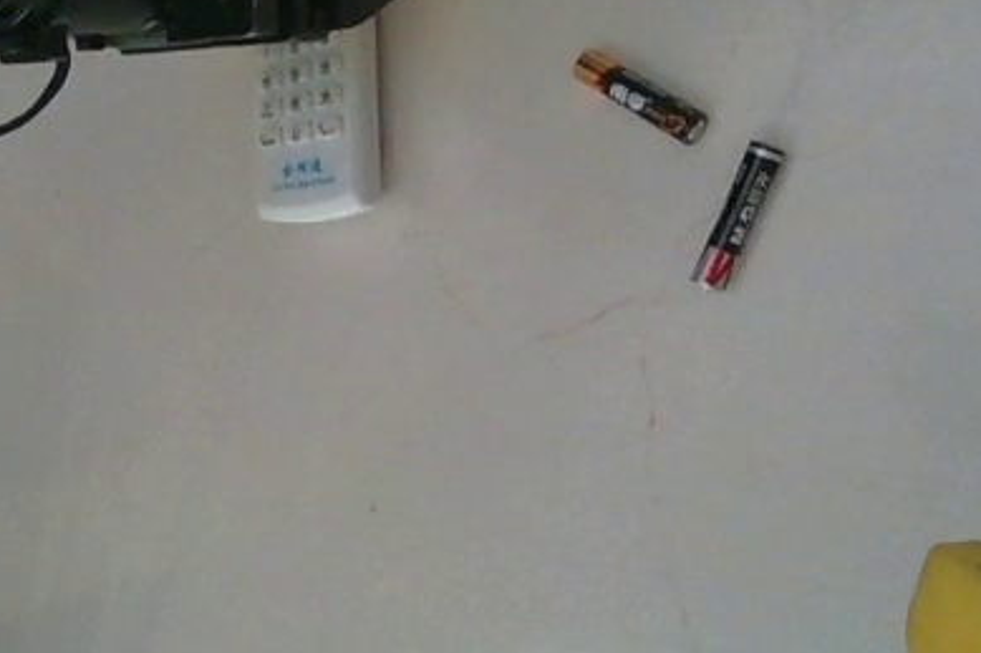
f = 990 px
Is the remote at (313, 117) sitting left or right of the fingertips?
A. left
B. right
A.
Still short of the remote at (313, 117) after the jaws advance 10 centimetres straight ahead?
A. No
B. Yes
B.
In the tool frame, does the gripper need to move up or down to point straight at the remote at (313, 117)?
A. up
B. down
B.
